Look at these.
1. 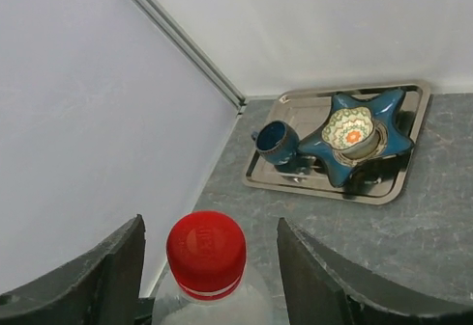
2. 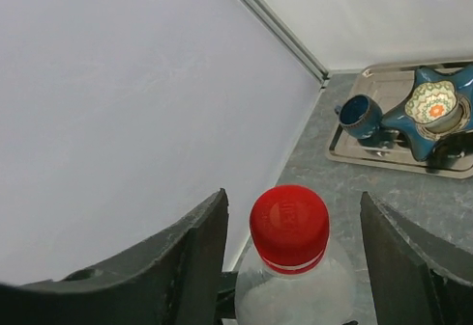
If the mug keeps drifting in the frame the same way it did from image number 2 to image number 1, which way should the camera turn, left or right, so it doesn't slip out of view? Left
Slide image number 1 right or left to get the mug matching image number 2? Right
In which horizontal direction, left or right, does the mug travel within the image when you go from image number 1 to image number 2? Right
